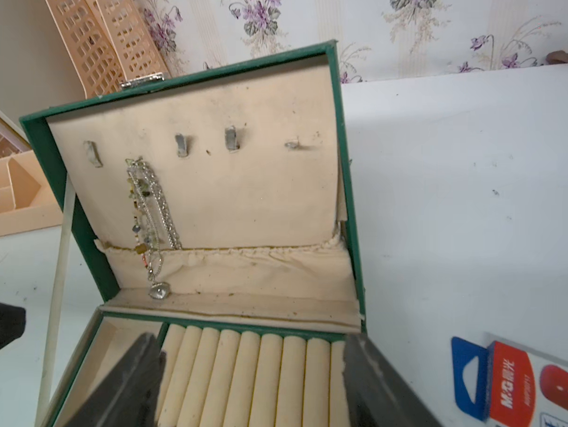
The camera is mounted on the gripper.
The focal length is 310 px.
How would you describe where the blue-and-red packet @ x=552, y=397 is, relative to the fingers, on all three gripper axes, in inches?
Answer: right by 7.3 inches / down by 4.5 inches / forward by 2.1 inches
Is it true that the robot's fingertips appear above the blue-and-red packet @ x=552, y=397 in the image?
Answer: yes
